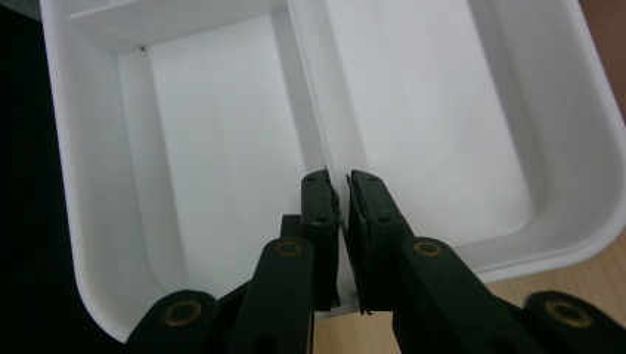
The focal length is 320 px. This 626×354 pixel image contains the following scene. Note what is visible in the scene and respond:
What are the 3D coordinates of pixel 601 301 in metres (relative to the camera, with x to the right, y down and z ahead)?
(0.163, 0.071, 0.181)

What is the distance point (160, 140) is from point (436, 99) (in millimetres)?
179

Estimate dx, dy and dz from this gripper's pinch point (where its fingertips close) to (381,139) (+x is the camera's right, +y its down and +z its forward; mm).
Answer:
(34, -30, 87)

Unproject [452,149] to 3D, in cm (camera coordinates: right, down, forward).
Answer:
(8.6, -1.6, 19.6)

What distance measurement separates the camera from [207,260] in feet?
0.643

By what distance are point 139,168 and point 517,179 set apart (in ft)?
0.765

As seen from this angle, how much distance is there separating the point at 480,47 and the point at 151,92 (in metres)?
0.216

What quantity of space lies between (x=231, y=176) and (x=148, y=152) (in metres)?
0.058

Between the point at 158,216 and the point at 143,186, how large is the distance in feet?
0.071

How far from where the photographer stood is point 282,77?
208 millimetres

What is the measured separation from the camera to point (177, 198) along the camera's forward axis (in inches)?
7.98

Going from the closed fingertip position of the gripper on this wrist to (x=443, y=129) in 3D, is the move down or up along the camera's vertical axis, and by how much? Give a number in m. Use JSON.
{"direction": "up", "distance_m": 0.036}

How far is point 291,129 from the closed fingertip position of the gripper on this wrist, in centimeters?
9.9

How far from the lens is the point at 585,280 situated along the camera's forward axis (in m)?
0.183

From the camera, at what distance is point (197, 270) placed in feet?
0.641

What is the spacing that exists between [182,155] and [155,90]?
0.050 metres

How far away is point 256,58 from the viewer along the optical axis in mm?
212

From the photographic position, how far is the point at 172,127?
0.690 ft

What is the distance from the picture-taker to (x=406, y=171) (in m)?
0.195

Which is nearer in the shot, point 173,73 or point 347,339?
point 347,339

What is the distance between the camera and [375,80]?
203 mm

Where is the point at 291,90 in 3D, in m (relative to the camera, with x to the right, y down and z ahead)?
(-0.013, -0.055, 0.206)

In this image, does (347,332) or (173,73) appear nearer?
(347,332)

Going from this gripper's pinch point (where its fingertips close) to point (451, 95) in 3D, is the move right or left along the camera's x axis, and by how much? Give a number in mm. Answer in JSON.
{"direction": "right", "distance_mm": 78}
